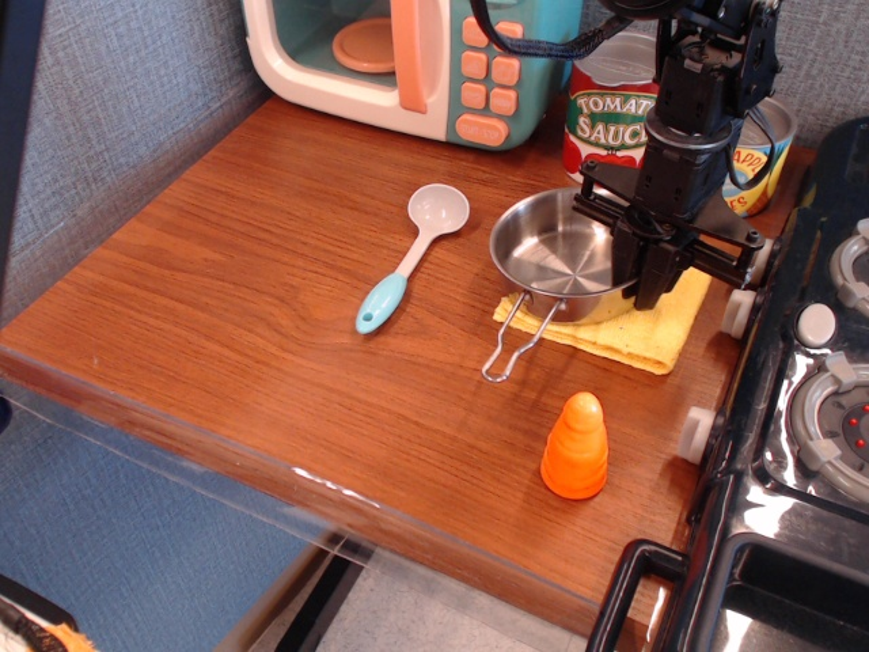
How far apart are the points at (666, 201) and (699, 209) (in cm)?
2.0
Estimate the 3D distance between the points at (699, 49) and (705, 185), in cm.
7.0
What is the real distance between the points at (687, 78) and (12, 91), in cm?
30.1
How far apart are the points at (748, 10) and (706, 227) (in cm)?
10.9
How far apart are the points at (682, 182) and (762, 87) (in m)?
0.054
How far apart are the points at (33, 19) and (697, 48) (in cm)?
30.7
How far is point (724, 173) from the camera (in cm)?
42.5
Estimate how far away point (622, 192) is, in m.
0.428
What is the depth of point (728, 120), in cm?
38.9
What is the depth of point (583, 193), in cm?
45.6
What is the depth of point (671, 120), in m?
0.385
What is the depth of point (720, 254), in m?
0.420
